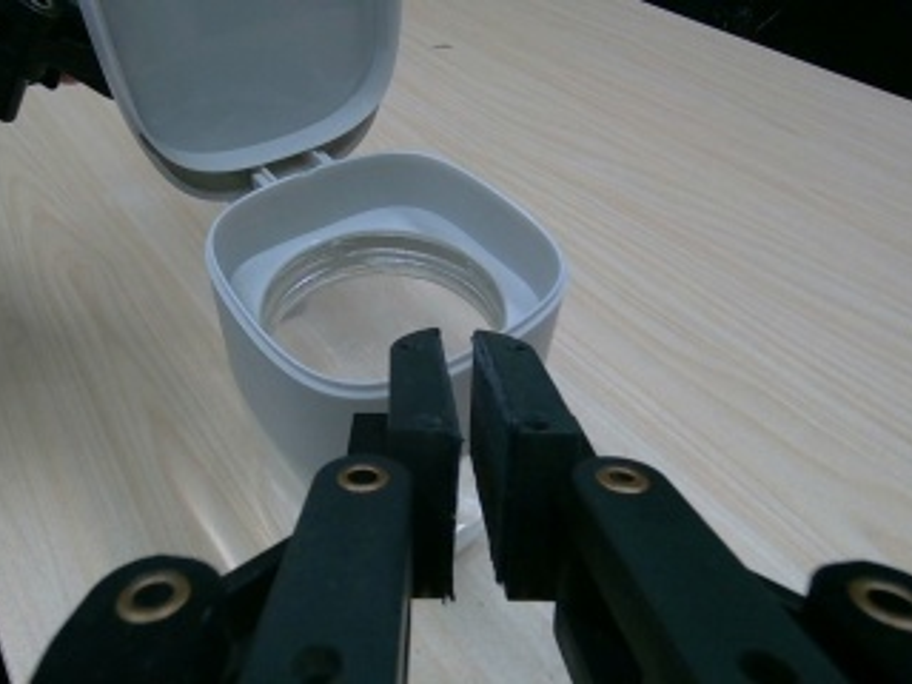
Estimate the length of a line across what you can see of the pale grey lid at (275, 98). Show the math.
Physical size: about 7.0 cm
Endpoints: (115, 98), (380, 98)
Size in the image = 380 - 115 = 265 px
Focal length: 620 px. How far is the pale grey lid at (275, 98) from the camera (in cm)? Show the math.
Distance = focal length * physical size / size in the image = 620 * 7.0 / 265 = 16.4 cm
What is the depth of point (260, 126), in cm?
16.5
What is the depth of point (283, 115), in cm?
16.6
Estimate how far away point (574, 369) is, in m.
0.256
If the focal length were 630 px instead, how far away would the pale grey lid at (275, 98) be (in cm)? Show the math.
Distance = focal length * physical size / size in the image = 630 * 7.0 / 265 = 16.6 cm
